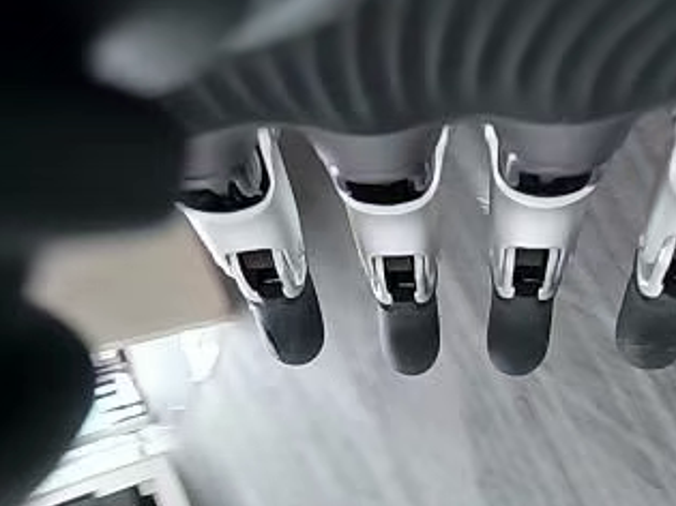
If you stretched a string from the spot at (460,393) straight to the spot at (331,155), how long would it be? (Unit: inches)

Estimated: 32.9 inches.

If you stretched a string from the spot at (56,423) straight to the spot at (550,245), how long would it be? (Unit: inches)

Estimated: 4.1 inches.

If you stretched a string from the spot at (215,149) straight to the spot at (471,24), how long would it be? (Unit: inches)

Estimated: 2.0 inches.

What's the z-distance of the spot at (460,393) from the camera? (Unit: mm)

Depth: 894 millimeters.

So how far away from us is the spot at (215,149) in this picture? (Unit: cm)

The spot at (215,149) sits about 10.1 centimeters away.

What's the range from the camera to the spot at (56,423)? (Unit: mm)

Its depth is about 68 millimeters.

